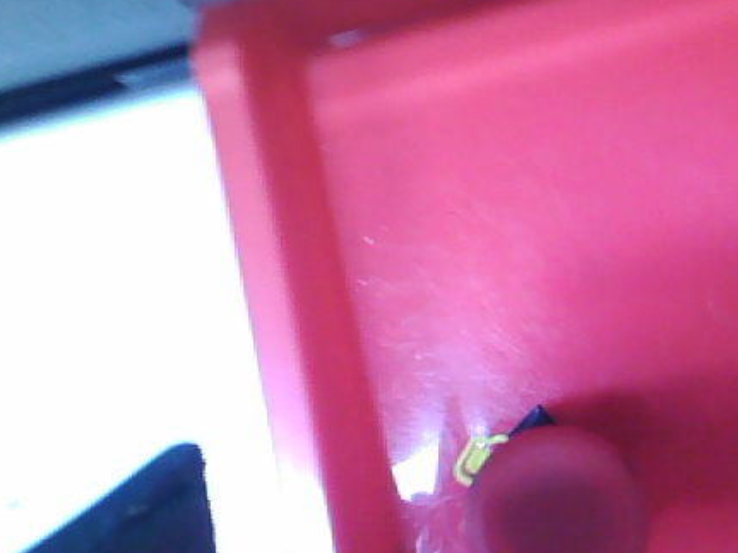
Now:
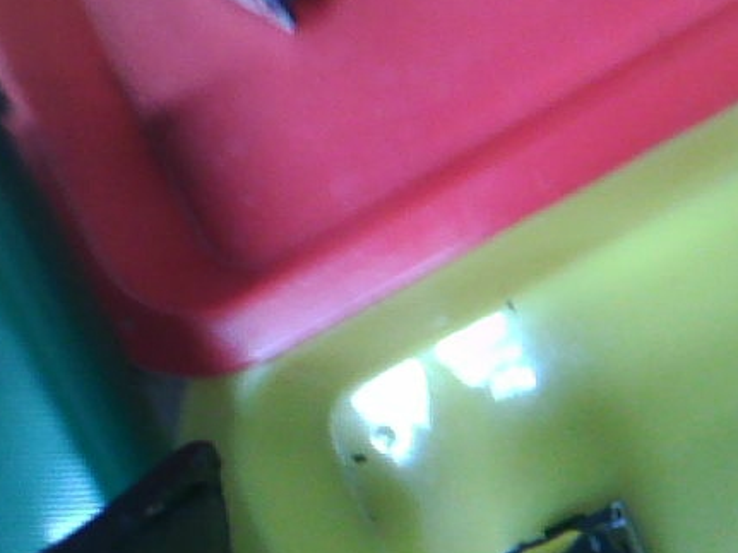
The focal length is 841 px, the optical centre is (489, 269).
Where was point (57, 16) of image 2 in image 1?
[370, 482]
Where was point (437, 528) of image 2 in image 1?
out of view
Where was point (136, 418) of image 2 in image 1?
out of view
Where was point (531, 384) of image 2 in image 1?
out of view
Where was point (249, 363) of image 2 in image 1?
out of view
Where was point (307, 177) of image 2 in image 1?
out of view
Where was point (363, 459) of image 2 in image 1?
out of view
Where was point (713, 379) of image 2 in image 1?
out of view
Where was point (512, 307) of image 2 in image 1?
out of view
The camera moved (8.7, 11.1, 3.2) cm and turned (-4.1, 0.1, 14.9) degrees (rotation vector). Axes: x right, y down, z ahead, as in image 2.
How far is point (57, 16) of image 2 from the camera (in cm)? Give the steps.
In image 1: (370, 482)
Lens distortion: small
Without the rotation = (370, 482) rotated by (4.1, -0.1, -14.9) degrees = (421, 443)
Shift in y = 443 - 16 = 427 px
Pixels from centre = 443 - 269 = 174 px
Depth = (focal length × move down - pixels from centre × move ahead) / shift = (841 × 11.1 - 174 × 3.2) / 427 = (9335.1 - 556.8) / 427 = 8778.3 / 427 = 20.6 cm
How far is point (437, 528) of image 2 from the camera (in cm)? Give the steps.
In image 1: out of view, so can't triangulate
Depth by eye ≈ 20.6 cm
